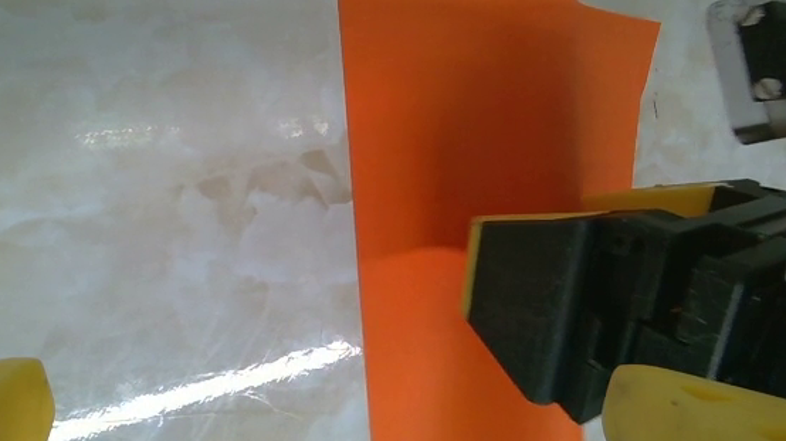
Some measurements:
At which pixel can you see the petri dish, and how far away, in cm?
I can't tell, because I don't see any petri dish.
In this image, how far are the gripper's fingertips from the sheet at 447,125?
Right now, the sheet at 447,125 is 14.3 centimeters from the gripper tips.
